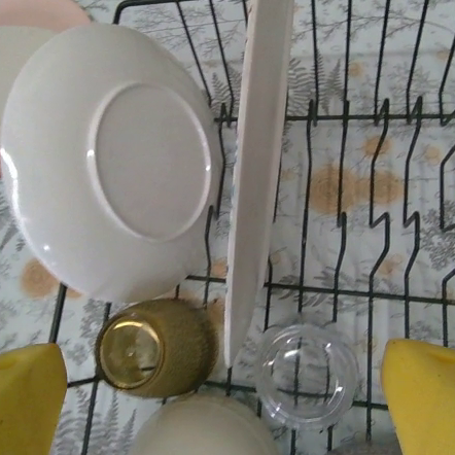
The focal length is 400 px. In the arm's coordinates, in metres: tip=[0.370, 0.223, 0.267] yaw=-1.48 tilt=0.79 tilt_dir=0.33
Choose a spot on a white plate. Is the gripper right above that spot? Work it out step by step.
White plate: at (110, 164)
Spot straight below the gripper: (281, 350)
Offset right in the image ≈ -0.096 m
Offset up in the image ≈ 0.112 m
Image right, in the arm's axes = (cos(yaw), sin(yaw)) = (cos(-1.48), sin(-1.48)) = (0.091, -0.996)
Image up, in the arm's axes = (-sin(yaw), cos(yaw)) = (0.996, 0.091)
Move = offset right × image right + offset up × image up = -0.096 × (0.091, -0.996) + 0.112 × (0.996, 0.091) = (0.103, 0.106) m
New position = tip + move = (0.370, 0.223) + (0.103, 0.106) = (0.473, 0.329) m
Length of the move = √(0.103² + 0.106²) = 0.148 m
Lined up (within 0.02 m)? 0.148 ≥ 0.02, so no
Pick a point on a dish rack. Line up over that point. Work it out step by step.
Dish rack: at (328, 99)
Spot straight below the gripper: (281, 350)
Offset right in the image ≈ 0.050 m
Offset up in the image ≈ 0.220 m
Image right, in the arm's axes = (cos(yaw), sin(yaw)) = (cos(-1.48), sin(-1.48)) = (0.091, -0.996)
Image up, in the arm's axes = (-sin(yaw), cos(yaw)) = (0.996, 0.091)
Move = offset right × image right + offset up × image up = 0.050 × (0.091, -0.996) + 0.220 × (0.996, 0.091) = (0.224, -0.030) m
New position = tip + move = (0.370, 0.223) + (0.224, -0.030) = (0.594, 0.193) m
Length of the move = √(0.224² + (-0.030)²) = 0.226 m
Lined up before the move (within 0.02 m)? 0.226 ≥ 0.02, so no
